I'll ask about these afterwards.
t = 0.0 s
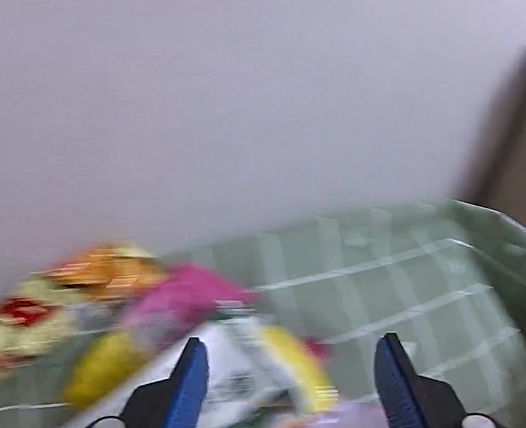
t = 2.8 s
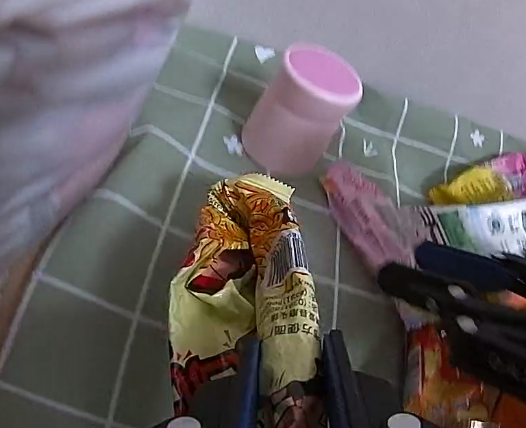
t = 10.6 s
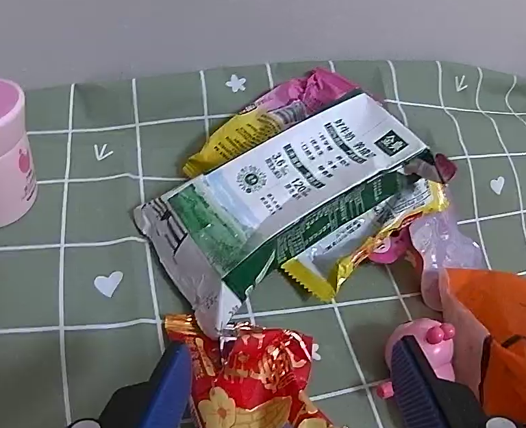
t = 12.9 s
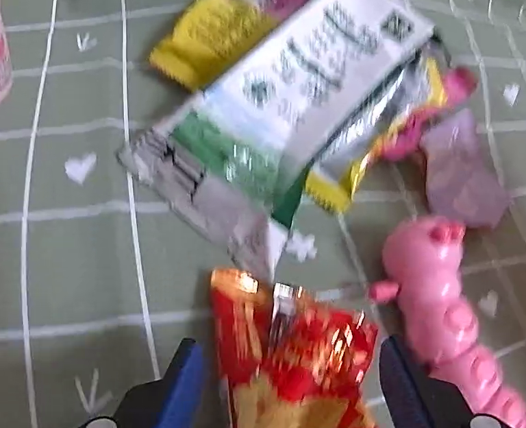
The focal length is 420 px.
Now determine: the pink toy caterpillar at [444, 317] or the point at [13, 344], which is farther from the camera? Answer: pink toy caterpillar at [444, 317]
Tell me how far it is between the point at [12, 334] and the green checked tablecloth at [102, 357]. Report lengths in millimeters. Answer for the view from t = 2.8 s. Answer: 39
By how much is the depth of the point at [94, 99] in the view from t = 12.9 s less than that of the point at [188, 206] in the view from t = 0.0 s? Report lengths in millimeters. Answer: 72
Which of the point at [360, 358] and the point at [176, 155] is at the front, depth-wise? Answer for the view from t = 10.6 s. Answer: point at [360, 358]
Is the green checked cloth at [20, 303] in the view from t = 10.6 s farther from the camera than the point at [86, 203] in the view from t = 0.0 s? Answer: No.
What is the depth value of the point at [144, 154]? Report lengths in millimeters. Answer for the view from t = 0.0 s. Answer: 238
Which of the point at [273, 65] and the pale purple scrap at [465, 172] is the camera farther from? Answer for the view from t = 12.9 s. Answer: pale purple scrap at [465, 172]
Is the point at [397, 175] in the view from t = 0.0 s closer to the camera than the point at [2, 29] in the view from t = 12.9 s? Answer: No.
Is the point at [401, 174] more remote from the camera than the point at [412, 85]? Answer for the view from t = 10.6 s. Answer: No.
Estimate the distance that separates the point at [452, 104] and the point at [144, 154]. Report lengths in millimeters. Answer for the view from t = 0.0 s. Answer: 235
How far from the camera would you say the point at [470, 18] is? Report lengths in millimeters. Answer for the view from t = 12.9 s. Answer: 272
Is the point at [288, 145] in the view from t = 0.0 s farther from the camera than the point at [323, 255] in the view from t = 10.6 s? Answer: Yes.
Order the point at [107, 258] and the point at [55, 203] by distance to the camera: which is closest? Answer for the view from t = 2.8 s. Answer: point at [55, 203]
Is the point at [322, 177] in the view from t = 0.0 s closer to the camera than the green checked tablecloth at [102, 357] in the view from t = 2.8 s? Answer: No.
